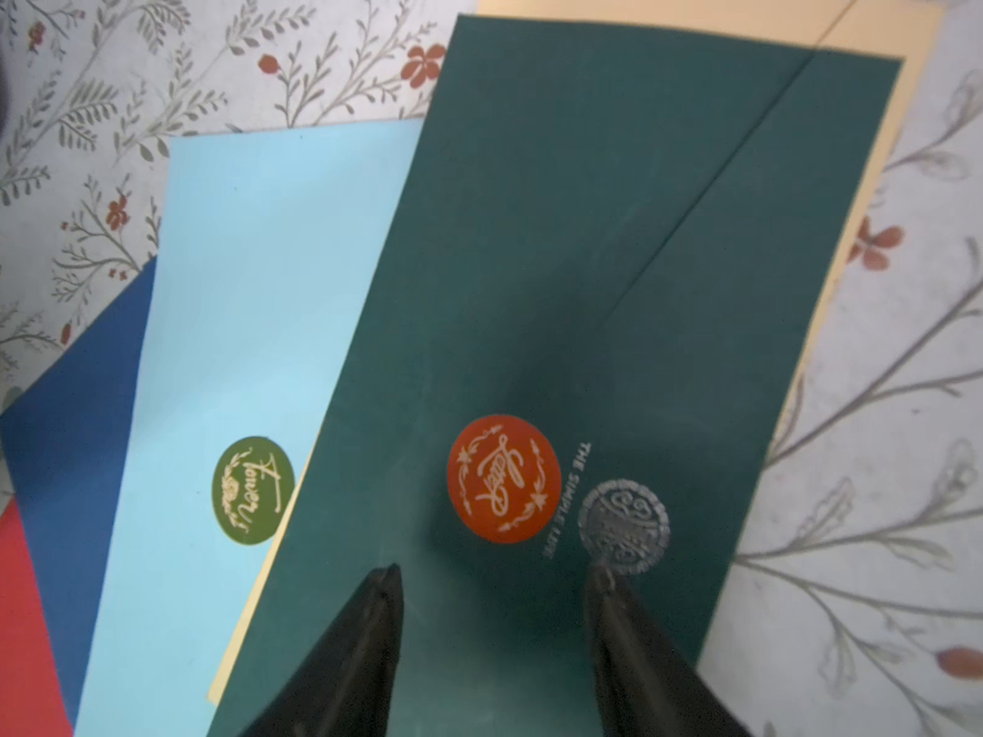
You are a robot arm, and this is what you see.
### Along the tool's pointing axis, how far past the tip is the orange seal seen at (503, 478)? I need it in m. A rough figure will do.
0.02 metres.

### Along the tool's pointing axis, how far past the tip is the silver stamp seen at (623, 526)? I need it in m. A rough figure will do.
0.01 metres.

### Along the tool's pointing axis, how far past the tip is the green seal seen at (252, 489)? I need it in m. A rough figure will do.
0.04 metres.

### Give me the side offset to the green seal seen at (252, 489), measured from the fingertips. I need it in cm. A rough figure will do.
Left: 8 centimetres.

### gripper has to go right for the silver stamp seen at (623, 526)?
Yep.

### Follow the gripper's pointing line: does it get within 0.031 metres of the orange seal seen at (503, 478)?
Yep.

